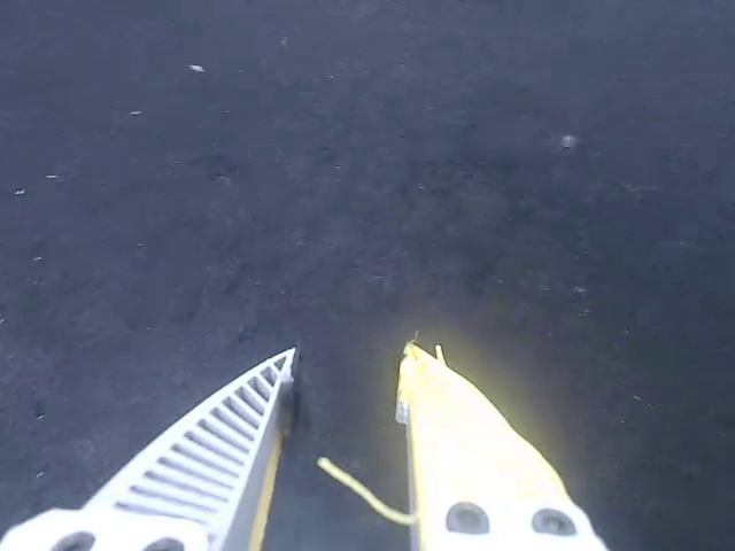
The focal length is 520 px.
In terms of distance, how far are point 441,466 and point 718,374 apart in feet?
0.516

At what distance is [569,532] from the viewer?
0.075m

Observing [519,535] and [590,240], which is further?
[590,240]

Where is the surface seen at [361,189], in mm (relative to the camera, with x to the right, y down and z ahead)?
(-2, -38, 228)

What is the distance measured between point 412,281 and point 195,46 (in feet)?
0.548

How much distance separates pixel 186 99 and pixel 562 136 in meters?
0.177

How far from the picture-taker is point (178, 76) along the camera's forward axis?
0.256m

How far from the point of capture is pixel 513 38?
26.1cm

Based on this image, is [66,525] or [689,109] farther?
[689,109]

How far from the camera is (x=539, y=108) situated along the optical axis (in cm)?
24.4

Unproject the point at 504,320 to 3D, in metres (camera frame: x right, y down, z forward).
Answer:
(0.055, 0.017, 0.204)

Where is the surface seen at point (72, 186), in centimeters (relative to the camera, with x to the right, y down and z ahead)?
(-13.0, -4.0, 23.2)

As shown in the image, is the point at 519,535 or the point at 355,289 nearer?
the point at 519,535

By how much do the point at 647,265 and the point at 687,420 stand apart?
0.061 metres

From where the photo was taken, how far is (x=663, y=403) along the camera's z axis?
189mm

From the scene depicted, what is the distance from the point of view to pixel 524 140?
23.5 cm

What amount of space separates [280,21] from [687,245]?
0.219 metres

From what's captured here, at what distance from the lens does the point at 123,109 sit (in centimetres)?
24.9

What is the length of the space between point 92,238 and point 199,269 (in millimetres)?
50

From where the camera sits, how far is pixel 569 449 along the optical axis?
0.606 ft

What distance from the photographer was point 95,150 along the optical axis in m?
0.239

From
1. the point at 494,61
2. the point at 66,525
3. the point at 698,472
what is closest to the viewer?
the point at 66,525

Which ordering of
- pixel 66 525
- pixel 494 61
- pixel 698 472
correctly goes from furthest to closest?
1. pixel 494 61
2. pixel 698 472
3. pixel 66 525
